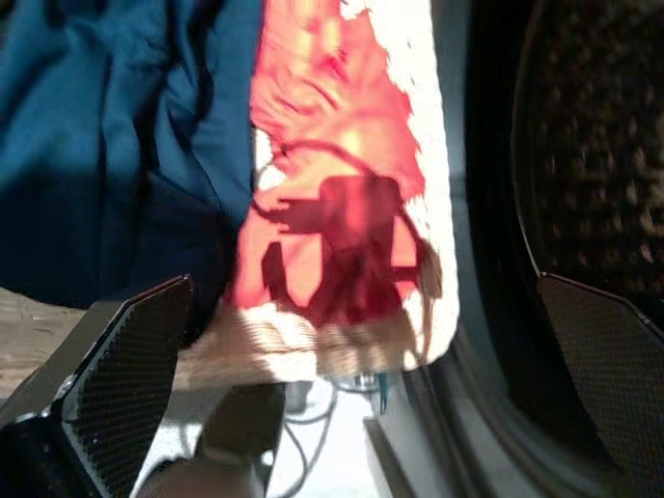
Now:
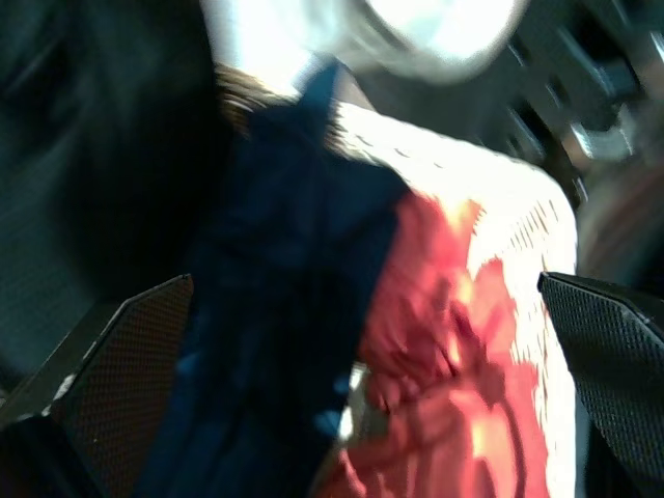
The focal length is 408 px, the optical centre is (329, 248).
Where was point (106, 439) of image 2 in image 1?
on the gripper
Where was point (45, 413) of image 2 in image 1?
on the gripper
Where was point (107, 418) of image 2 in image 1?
on the gripper
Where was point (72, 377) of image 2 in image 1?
on the gripper
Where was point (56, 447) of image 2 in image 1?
on the gripper
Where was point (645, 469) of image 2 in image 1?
on the gripper
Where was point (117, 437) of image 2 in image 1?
on the gripper
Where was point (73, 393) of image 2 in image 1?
on the gripper
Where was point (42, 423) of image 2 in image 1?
on the gripper
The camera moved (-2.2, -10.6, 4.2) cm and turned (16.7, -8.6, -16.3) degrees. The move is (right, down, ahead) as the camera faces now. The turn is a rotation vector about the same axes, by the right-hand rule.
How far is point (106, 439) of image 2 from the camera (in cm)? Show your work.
Same point in image 1: it moves with the camera, so can't triangulate
Estimated depth ≈ 6.8 cm
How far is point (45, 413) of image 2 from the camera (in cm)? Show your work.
Same point in image 1: it moves with the camera, so can't triangulate
Estimated depth ≈ 5.5 cm
